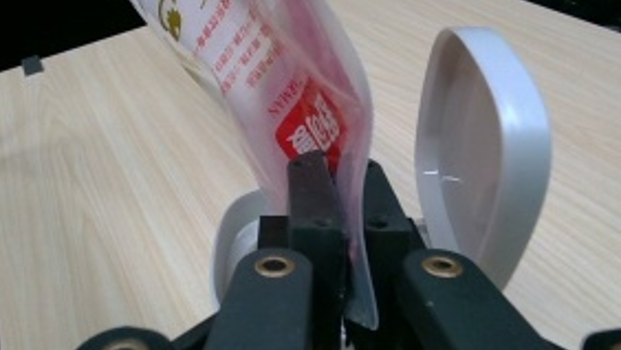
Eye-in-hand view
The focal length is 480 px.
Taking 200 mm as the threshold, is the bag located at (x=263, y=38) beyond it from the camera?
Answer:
No.
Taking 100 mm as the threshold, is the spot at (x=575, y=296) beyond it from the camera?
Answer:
Yes.
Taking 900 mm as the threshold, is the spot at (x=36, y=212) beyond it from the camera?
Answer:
No.
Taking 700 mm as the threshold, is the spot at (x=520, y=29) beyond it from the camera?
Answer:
No.
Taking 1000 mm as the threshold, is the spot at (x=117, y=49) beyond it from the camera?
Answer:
No.
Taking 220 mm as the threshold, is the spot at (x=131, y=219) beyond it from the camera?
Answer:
Yes.
